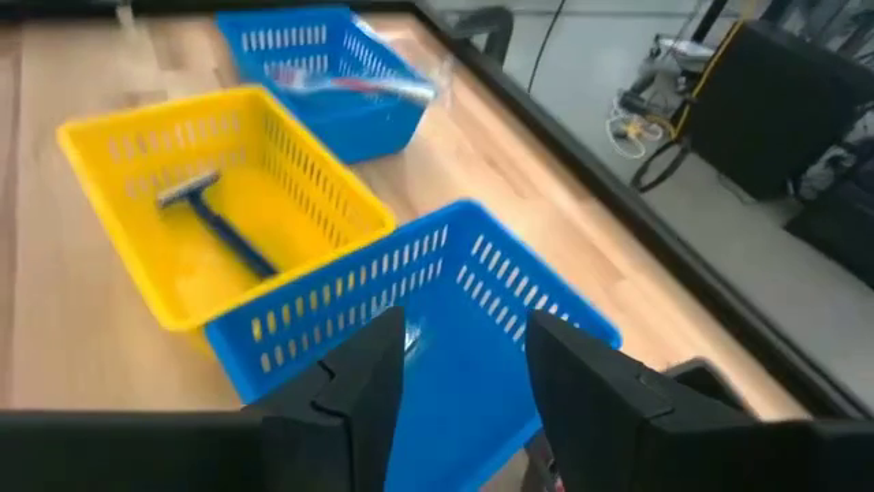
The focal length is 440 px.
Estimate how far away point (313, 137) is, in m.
0.290
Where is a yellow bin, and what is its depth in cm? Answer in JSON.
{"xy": [298, 205], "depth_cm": 28.9}
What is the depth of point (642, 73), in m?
2.735
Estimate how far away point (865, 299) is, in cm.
168.6
